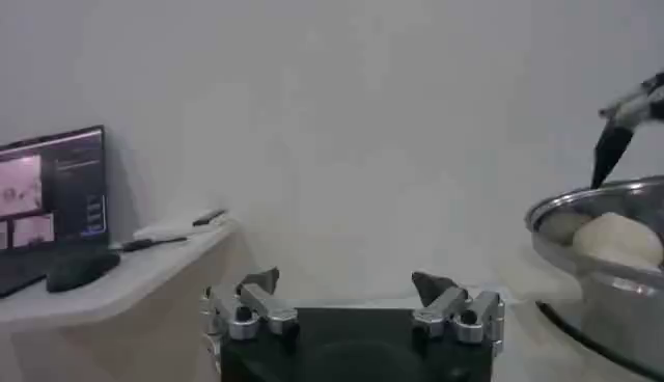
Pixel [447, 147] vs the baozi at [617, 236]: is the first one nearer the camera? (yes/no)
no

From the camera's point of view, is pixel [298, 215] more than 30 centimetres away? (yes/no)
yes

